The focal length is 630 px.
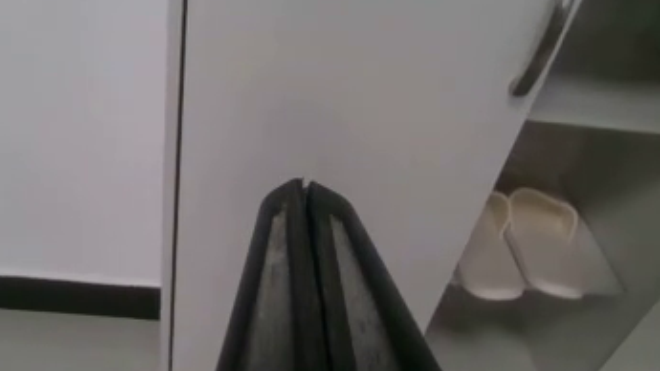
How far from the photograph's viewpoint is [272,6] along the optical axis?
374 millimetres

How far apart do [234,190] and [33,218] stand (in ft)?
1.55

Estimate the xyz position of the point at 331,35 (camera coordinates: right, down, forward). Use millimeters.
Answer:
(0, -90, 391)

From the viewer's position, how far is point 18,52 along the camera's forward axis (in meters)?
0.66

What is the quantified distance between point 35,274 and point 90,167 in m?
0.22

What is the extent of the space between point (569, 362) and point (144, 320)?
1.906 ft

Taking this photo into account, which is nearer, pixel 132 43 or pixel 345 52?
pixel 345 52

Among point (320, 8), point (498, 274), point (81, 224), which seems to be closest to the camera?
point (320, 8)

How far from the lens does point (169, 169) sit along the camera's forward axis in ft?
1.42

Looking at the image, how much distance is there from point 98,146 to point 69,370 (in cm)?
33.0

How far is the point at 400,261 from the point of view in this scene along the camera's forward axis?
519 mm

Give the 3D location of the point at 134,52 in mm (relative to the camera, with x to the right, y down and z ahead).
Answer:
(-212, -144, 672)

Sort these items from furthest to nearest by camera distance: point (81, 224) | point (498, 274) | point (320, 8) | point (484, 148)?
point (81, 224) → point (498, 274) → point (484, 148) → point (320, 8)

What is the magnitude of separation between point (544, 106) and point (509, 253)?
0.20 metres

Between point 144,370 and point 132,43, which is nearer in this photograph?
point 132,43

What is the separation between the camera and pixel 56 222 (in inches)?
31.53

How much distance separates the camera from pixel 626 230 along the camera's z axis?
706 mm

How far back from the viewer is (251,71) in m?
0.40

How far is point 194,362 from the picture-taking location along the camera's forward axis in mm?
580

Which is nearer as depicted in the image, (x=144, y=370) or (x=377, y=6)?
(x=377, y=6)

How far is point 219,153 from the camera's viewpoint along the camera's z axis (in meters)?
0.43

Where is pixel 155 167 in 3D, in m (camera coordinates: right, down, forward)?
(-0.217, -0.023, 0.763)

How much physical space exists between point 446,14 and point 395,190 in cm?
13.5
